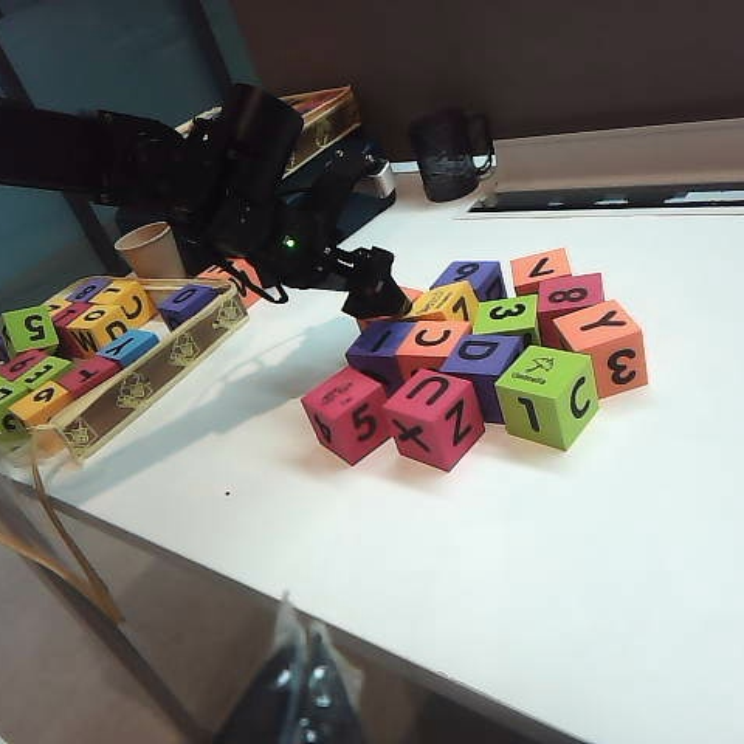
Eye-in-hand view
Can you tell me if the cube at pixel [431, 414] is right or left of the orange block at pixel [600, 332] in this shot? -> Left
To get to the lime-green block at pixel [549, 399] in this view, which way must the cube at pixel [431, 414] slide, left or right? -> Right
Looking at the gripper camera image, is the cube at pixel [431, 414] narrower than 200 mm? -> Yes
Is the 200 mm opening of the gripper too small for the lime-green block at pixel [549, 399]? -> No
